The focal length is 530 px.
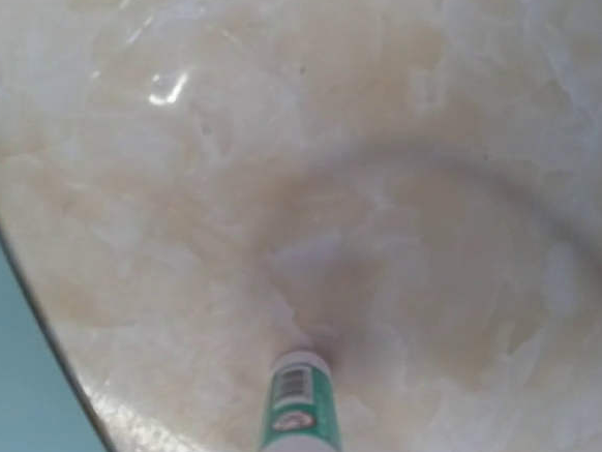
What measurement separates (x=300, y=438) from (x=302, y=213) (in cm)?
7.2

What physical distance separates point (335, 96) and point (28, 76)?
0.309 feet

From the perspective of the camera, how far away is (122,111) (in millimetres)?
150

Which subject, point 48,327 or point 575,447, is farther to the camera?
point 575,447

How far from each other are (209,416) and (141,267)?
5.2 cm

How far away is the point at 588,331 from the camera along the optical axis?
173 millimetres

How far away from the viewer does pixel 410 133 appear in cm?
16.0

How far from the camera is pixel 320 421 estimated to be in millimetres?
113

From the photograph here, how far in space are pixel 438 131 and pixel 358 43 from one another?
3.7 cm

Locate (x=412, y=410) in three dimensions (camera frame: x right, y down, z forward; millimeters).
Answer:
(37, 61, 169)

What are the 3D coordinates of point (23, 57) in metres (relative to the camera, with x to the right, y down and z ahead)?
(-0.085, -0.051, 0.145)

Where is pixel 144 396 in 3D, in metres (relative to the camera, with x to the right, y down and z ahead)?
(-0.049, 0.054, 0.159)

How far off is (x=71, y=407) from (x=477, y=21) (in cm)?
17.9

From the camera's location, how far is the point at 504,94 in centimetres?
16.2

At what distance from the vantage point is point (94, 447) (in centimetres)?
15.7

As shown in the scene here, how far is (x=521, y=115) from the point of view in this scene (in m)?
0.163

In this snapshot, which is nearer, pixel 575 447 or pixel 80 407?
pixel 80 407

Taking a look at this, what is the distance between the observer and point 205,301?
0.519 ft

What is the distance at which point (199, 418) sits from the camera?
0.530 ft
